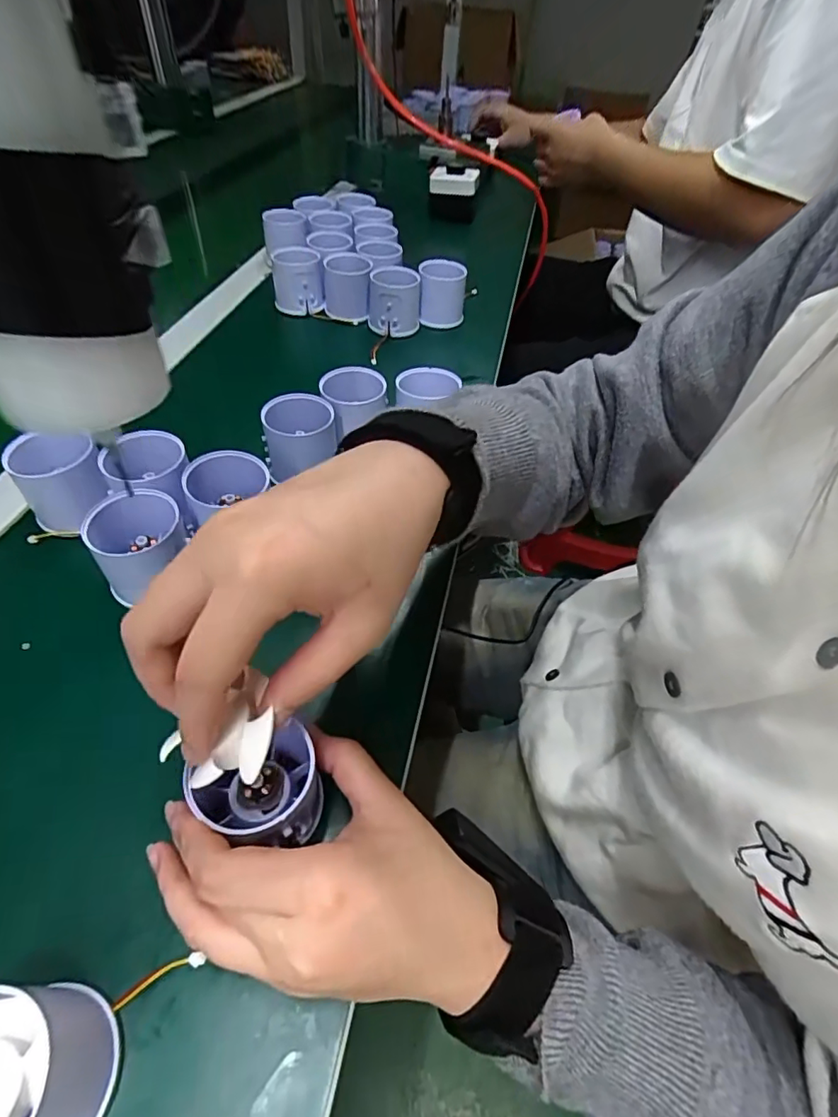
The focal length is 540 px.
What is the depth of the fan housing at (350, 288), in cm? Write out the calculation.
Opposite edges: (349, 251), (344, 323)
True size: about 7.9 cm
Apparent size = sqrt((349 - 344)^2 + (323 - 251)^2) = 72 px
Depth = focal length * true size / apparent size = 540 * 7.9 / 72 = 59.2 cm
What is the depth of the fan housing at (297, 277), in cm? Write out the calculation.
Opposite edges: (297, 246), (297, 317)
True size: about 7.9 cm
Apparent size = 317 - 246 = 71 px
Depth = focal length * true size / apparent size = 540 * 7.9 / 71 = 60.1 cm
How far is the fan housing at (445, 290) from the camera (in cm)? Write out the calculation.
Opposite edges: (442, 258), (442, 330)
True size: about 7.9 cm
Apparent size = 330 - 258 = 72 px
Depth = focal length * true size / apparent size = 540 * 7.9 / 72 = 59.2 cm
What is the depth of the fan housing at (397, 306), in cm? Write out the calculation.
Opposite edges: (393, 265), (393, 338)
True size: about 7.8 cm
Apparent size = 338 - 265 = 73 px
Depth = focal length * true size / apparent size = 540 * 7.8 / 73 = 57.7 cm
